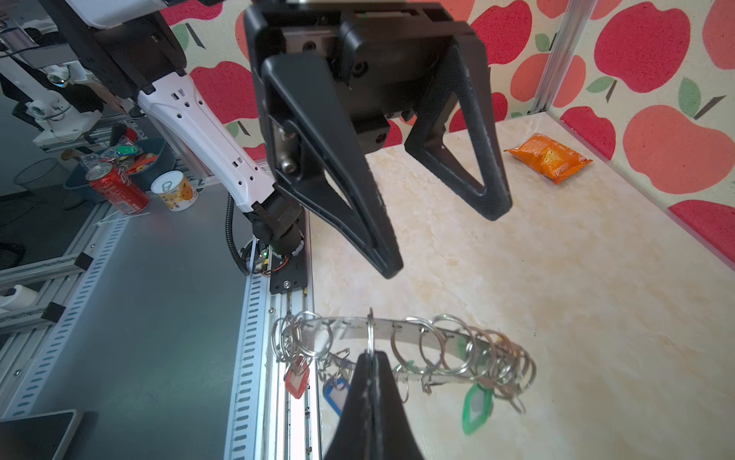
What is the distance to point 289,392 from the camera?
0.381m

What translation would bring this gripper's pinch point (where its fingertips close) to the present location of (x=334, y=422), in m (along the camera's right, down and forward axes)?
(-0.051, 0.218, 0.268)

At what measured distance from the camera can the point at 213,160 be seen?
378mm

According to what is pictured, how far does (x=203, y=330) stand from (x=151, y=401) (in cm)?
10.7

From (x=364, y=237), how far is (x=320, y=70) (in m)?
0.060

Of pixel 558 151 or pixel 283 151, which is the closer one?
pixel 283 151

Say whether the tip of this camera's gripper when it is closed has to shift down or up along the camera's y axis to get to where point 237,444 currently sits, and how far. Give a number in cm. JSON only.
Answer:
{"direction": "down", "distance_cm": 24.4}

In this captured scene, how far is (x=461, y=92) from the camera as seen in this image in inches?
4.95

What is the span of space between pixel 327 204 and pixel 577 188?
0.648m

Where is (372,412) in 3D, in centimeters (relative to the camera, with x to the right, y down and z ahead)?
(0.0, 4.7, 6.6)

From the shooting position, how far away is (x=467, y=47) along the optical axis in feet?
0.403

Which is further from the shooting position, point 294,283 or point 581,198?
point 581,198

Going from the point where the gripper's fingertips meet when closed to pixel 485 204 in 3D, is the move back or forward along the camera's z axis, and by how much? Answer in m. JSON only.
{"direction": "forward", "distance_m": 0.038}

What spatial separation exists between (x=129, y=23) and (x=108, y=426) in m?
0.524

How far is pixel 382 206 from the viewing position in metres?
0.093

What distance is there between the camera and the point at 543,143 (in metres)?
0.590

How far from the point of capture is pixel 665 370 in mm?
356

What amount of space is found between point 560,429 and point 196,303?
612 mm

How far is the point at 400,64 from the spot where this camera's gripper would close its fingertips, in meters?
0.122

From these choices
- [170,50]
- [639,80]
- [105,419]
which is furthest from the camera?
[639,80]

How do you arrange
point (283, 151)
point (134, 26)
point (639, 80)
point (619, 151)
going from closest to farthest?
point (283, 151)
point (134, 26)
point (639, 80)
point (619, 151)

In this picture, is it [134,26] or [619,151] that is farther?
[619,151]

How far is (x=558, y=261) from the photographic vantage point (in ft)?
1.537

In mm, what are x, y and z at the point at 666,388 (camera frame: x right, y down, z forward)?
(396, 213, 346)

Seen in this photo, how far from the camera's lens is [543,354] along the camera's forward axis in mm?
384

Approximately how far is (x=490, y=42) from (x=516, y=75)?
0.459 ft

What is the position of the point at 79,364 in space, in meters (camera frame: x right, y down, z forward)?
(-0.509, 0.237, 0.448)
